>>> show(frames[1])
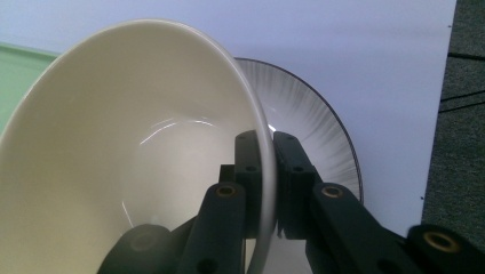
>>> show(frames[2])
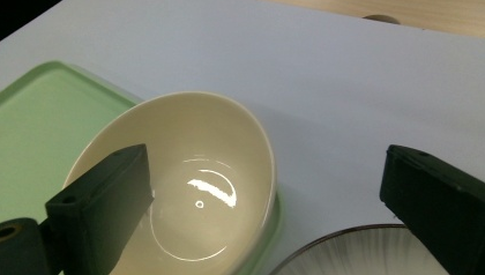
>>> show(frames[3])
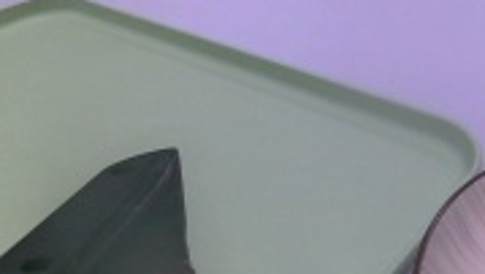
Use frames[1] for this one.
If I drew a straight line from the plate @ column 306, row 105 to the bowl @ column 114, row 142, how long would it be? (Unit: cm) Just about 12.8 centimetres.
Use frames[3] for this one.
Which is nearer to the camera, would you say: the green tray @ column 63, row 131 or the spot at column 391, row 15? The green tray @ column 63, row 131 is closest.
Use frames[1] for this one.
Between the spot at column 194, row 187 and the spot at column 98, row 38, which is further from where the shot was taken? The farther one is the spot at column 194, row 187.
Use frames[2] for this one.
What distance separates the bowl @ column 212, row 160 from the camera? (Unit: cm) Depth: 19.9 centimetres.
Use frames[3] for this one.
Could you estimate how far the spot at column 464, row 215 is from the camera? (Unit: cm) The spot at column 464, row 215 sits about 21.0 centimetres away.
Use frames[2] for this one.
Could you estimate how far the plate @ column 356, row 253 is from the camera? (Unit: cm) I'd say 13.5 centimetres.
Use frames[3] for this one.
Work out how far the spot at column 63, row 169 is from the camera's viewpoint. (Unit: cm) 31.4 centimetres, roughly.
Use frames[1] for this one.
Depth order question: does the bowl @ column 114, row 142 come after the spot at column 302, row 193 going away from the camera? Yep
